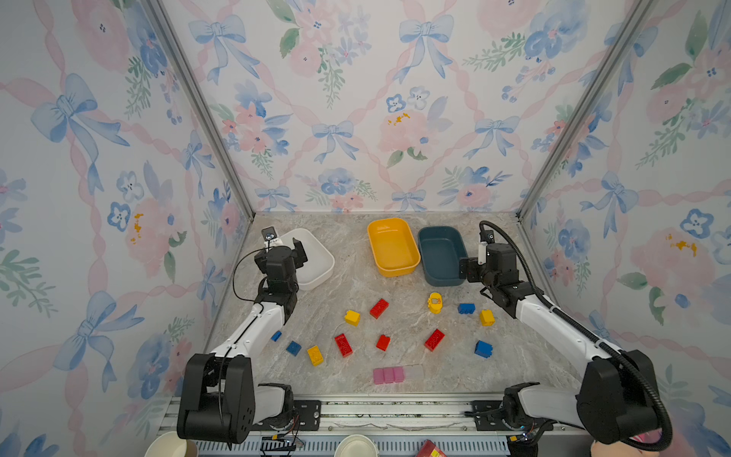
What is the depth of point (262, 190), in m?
1.173
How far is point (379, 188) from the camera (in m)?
1.169
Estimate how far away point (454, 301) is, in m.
0.974
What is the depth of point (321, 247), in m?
1.038
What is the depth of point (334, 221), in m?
1.211
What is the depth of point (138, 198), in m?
0.649
